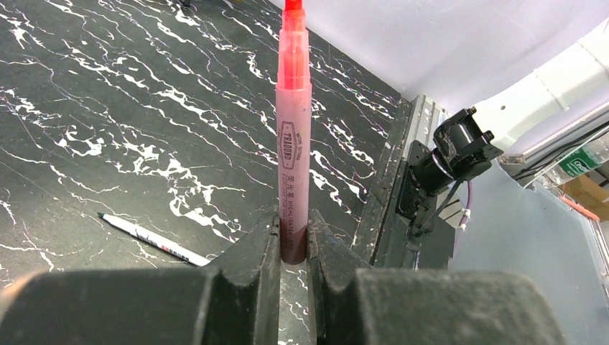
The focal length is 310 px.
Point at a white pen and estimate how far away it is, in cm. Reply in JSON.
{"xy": [119, 223], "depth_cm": 29.9}
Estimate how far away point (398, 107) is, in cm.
67.6
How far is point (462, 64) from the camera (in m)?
0.664
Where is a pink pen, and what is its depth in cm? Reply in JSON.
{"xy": [292, 104], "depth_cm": 9.2}
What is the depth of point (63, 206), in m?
0.290
